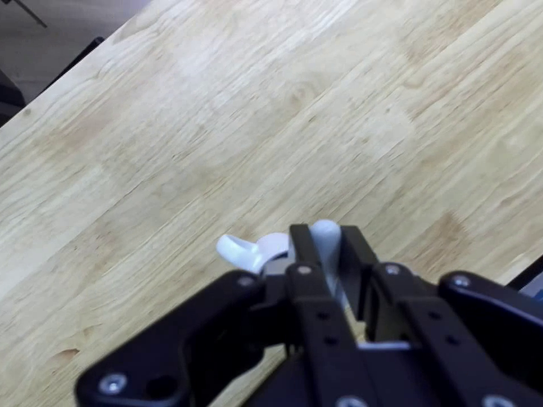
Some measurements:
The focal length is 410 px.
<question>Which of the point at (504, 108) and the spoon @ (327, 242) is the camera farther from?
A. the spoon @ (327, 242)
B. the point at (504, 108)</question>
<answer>B</answer>
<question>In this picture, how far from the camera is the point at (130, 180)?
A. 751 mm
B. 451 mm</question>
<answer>B</answer>
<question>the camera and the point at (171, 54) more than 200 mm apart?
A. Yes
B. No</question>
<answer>A</answer>
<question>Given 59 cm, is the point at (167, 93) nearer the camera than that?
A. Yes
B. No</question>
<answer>A</answer>
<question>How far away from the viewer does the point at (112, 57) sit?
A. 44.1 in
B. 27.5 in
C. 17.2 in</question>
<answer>C</answer>
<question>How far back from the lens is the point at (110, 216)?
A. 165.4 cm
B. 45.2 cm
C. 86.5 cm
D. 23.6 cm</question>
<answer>B</answer>
